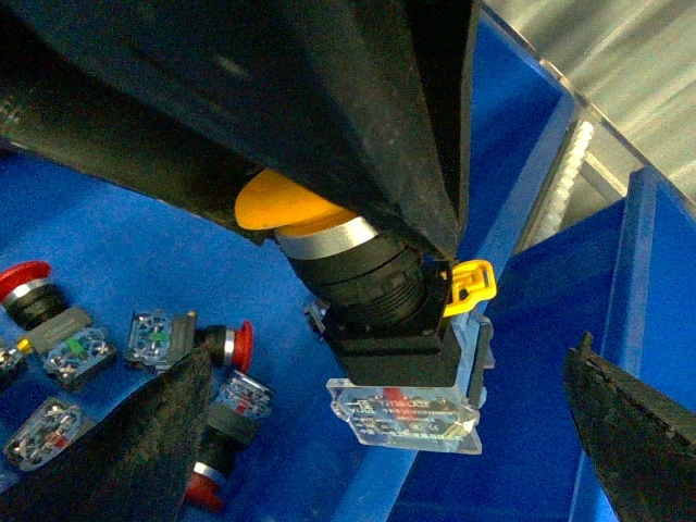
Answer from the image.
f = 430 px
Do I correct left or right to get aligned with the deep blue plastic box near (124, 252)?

Left

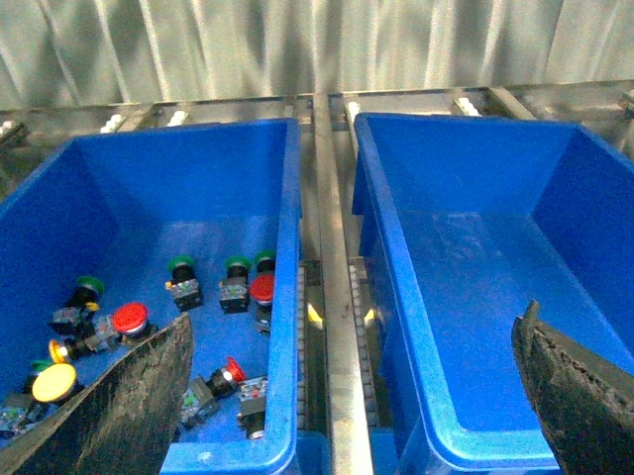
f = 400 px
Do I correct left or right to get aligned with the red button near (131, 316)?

Left

